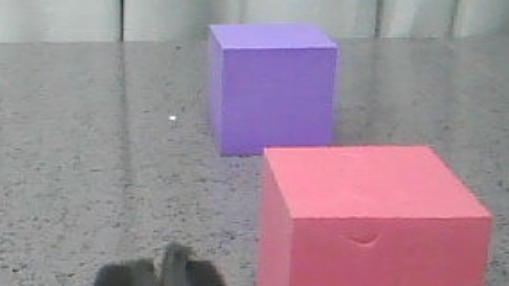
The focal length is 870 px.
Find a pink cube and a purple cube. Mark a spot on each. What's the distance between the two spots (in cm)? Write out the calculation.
Pink cube: pixel (374, 233), depth ≈ 25.9 cm
Purple cube: pixel (270, 68), depth ≈ 45.6 cm
Difference in the image plane ≈ 6.0 cm
Depth difference = 45.6 - 25.9 = 19.7 cm
Total distance = sqrt(difference in the image plane^2 + depth difference^2) = sqrt(6.0^2 + 19.7^2) = 20.6 cm
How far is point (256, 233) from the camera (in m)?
0.382
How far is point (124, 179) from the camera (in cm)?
44.3
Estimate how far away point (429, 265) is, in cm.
26.2
